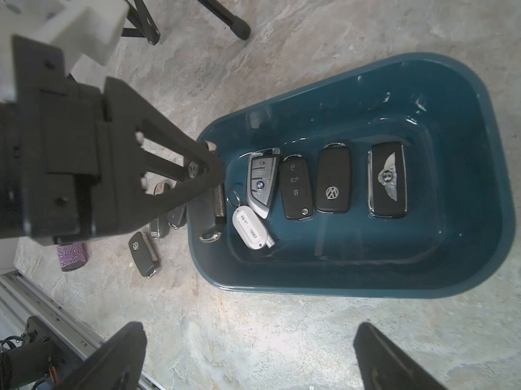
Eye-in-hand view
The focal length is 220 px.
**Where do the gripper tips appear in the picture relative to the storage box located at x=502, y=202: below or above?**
below

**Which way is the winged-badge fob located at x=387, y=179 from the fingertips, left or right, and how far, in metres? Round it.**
right by 0.12 metres

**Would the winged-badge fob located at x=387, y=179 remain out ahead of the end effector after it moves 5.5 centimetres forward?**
yes

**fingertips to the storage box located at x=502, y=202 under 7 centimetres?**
no

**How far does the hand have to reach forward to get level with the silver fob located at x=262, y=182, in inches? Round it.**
7 inches

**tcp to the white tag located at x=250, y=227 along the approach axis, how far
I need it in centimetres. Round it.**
16 centimetres

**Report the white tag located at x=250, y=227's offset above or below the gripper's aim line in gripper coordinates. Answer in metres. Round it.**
down by 0.05 metres

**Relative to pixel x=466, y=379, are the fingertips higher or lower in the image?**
higher

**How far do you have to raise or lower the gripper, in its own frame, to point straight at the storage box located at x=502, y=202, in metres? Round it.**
up by 0.03 metres

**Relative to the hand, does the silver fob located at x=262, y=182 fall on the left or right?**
right

